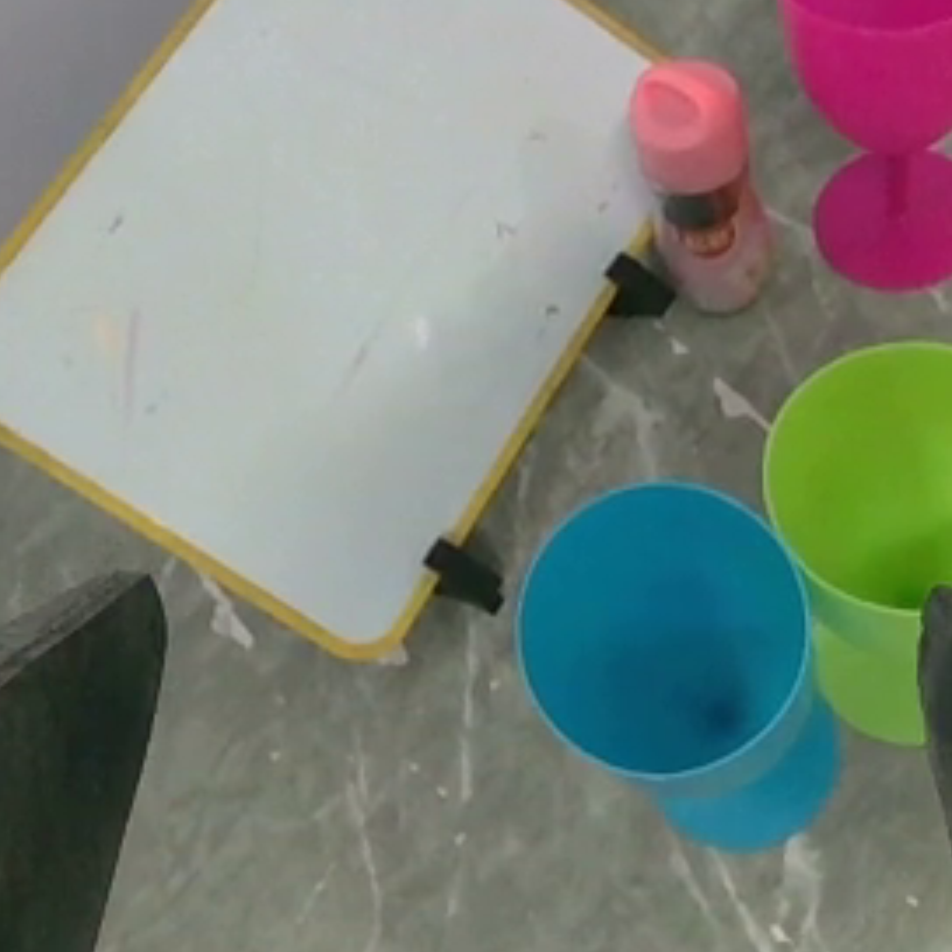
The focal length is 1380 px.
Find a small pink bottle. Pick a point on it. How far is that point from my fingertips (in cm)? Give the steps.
Where the fingertips would meet: pixel (561, 616), depth: about 14.9 cm
Small pink bottle: pixel (687, 117), depth: about 49.4 cm
Ahead = object depth - fingertip depth = 49.4 - 14.9 = 34.5 cm
Right of the fingertips: about 4.9 cm
Down from the fingertips: about -13.6 cm
Distance = sqrt(ahead^2 + right^2 + down^2) = sqrt(34.5^2 + 4.9^2 + (-13.6)^2) = 37.4 cm
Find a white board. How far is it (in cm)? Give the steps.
Location: (292, 309)
Edges: (122, 102), (550, 388)
Size in pixels = sqrt((550 - 122)^2 + (388 - 102)^2) = 515 px
True size: about 20.7 cm
Depth = focal length * true size / size in pixels = 1380 * 20.7 / 515 = 55.5 cm
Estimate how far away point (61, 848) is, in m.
0.121
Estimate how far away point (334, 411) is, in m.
0.551
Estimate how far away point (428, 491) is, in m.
0.557
